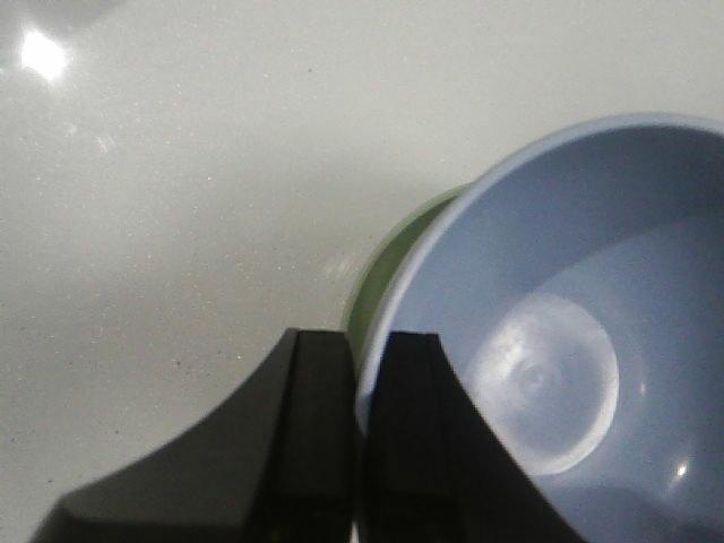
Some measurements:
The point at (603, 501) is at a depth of 0.164 meters.
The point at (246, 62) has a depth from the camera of 0.253 meters.
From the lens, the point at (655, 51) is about 0.280 meters away.
